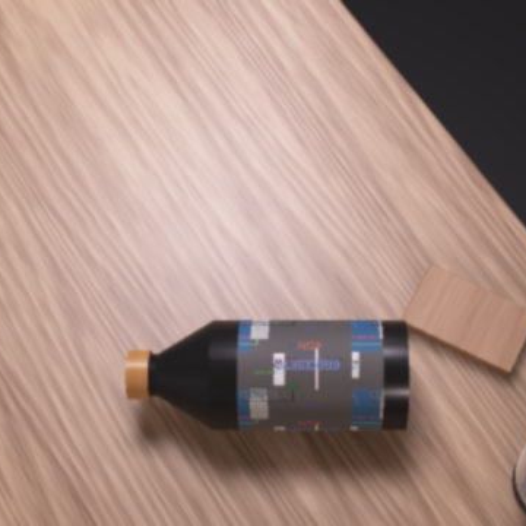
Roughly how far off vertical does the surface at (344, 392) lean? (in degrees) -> 53°
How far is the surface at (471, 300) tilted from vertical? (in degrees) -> 90°
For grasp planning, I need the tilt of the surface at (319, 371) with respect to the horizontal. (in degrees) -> 16°
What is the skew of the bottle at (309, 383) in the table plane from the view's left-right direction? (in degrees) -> 1°
